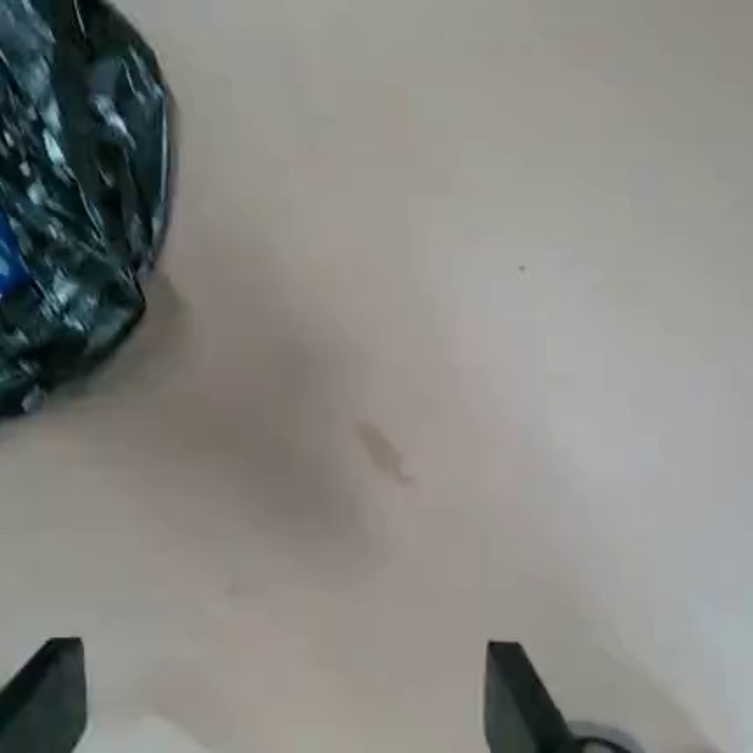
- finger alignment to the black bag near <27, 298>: 8.8 inches to the left, 4.1 inches up
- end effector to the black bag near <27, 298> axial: 14.4 inches
